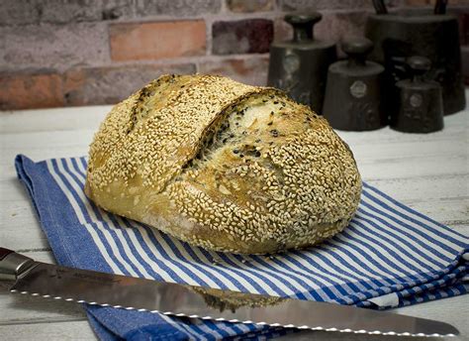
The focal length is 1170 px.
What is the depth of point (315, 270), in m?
1.07
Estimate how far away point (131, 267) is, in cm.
107.7
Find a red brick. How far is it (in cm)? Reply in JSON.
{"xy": [113, 81], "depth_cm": 160.9}
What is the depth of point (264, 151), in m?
1.11
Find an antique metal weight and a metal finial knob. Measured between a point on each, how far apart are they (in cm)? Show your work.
Antique metal weight: pixel (420, 43), depth ≈ 148.6 cm
Metal finial knob: pixel (303, 25), depth ≈ 150.2 cm
Gap across the image ≈ 14.9 cm
Depth gap = 150.2 - 148.6 = 1.6 cm
Total distance = √(gap across the image² + depth gap²) = √(14.9² + 1.6²) = 15.0 cm
